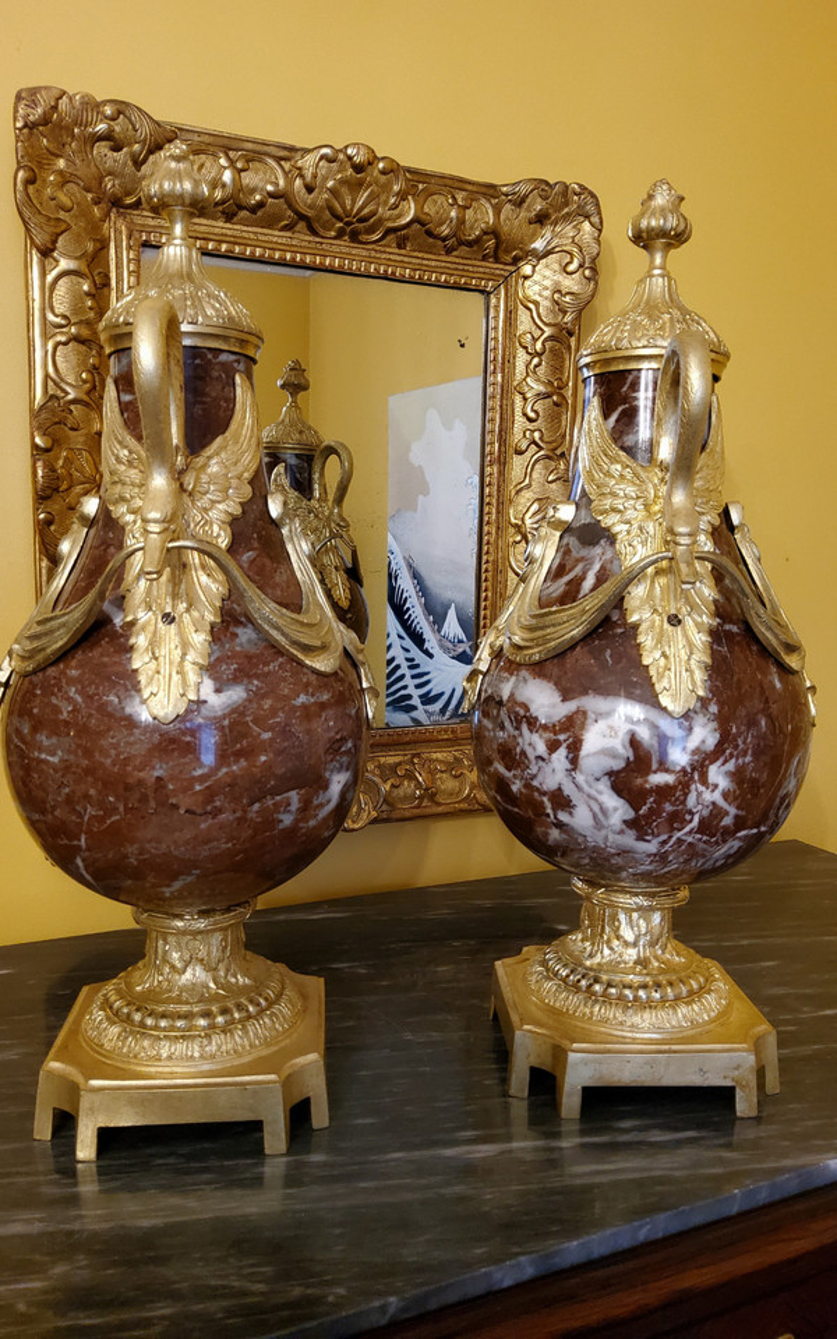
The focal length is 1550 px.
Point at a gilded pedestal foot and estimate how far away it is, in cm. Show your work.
Pixel: (189, 1039)
Opposite edges: (41, 1076), (322, 1006)
Apparent size = √((322 − 41)² + (1076 − 1006)²) = 290 px
Real size ≈ 15.3 cm
Depth = focal length × real size / apparent size = 1550 × 15.3 / 290 = 81.8 cm
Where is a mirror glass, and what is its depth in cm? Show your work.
Pixel: (394, 447)
Opposite edges: (339, 275), (461, 719)
Apparent size = √((461 − 339)² + (719 − 275)²) = 460 px
Real size ≈ 32.9 cm
Depth = focal length × real size / apparent size = 1550 × 32.9 / 460 = 110.9 cm
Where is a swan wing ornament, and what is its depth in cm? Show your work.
Pixel: (183, 573)
Opposite edges: (163, 721), (239, 375)
Apparent size = √((239 − 163)² + (721 − 375)²) = 354 px
Real size ≈ 17.6 cm
Depth = focal length × real size / apparent size = 1550 × 17.6 / 354 = 77.1 cm
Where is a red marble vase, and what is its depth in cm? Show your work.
Pixel: (621, 734)
Opposite edges: (596, 378), (659, 889)
Apparent size = √((659 − 596)² + (889 − 378)²) = 515 px
Real size ≈ 27.2 cm
Depth = focal length × real size / apparent size = 1550 × 27.2 / 515 = 81.9 cm
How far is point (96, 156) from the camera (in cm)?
97.9
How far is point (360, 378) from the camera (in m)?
1.08
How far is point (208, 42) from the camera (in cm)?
102.9
